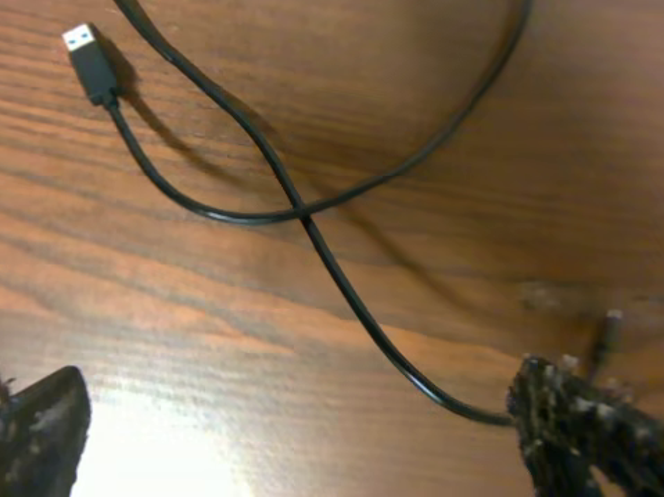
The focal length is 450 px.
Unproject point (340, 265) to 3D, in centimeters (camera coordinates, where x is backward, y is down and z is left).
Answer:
(-20.5, 0.8, -0.3)

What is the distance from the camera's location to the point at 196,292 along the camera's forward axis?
0.642ft

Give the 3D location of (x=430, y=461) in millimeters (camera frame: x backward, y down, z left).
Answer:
(-207, 96, -44)

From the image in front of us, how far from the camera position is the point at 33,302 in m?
0.185

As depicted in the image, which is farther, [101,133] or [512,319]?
[512,319]

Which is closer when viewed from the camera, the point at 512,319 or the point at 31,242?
the point at 31,242

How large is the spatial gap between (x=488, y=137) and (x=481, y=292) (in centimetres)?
7.3

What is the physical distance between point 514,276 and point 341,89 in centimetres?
11.8

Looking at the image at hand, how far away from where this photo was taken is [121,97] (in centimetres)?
19.4

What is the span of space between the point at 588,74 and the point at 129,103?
0.712 ft

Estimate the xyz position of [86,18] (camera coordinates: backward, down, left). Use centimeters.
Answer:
(-19.3, -10.5, 11.2)

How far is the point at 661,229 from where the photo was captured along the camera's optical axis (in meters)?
0.228

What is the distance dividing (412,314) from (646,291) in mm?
113

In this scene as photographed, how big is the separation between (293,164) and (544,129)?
120 millimetres

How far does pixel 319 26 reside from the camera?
209 mm

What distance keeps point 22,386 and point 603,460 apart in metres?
0.210

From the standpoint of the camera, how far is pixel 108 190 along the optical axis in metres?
0.192

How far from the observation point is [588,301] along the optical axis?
0.726 feet

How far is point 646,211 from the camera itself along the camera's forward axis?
22.7cm

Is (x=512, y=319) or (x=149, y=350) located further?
(x=512, y=319)

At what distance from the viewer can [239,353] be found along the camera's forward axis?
197mm
